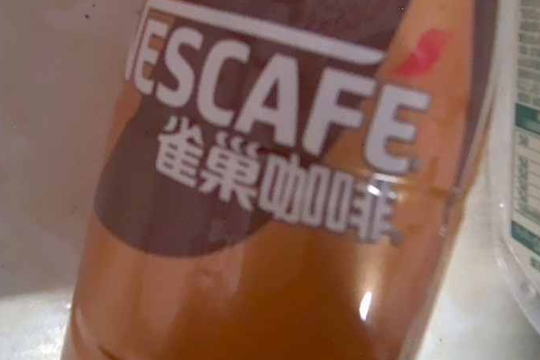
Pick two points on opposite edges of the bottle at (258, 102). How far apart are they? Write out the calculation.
Physical size: about 4.6 cm
Endpoints: (124, 72), (479, 152)
Apparent size = sqrt((479 - 124)^2 + (152 - 72)^2) = 364 px
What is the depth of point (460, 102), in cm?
6.3
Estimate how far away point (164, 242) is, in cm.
6.5
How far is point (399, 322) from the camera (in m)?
0.065
